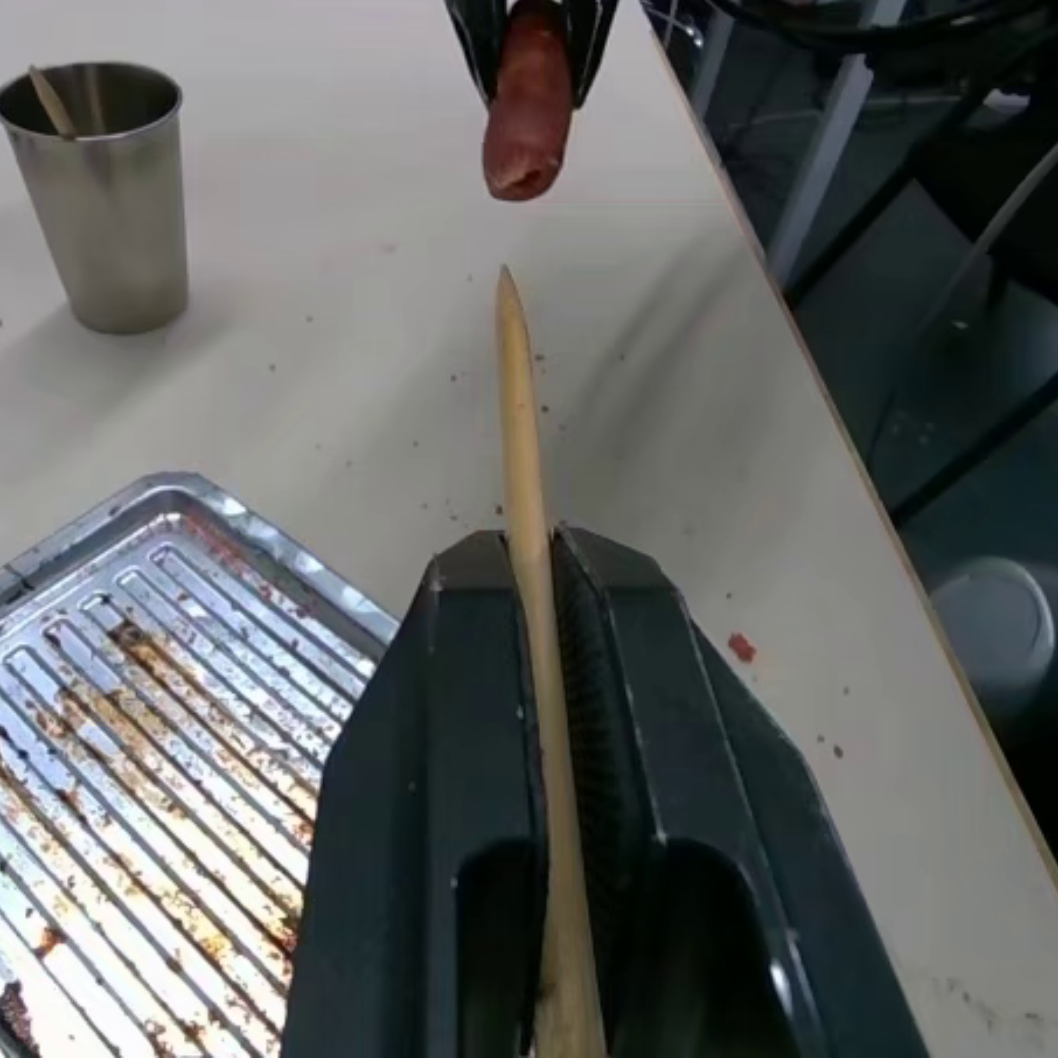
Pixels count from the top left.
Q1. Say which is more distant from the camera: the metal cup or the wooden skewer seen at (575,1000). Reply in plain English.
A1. That would be the metal cup.

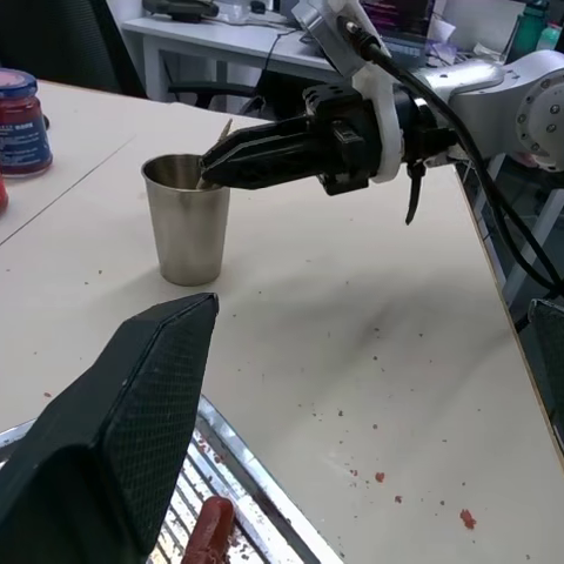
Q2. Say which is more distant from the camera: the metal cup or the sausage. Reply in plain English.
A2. That would be the metal cup.

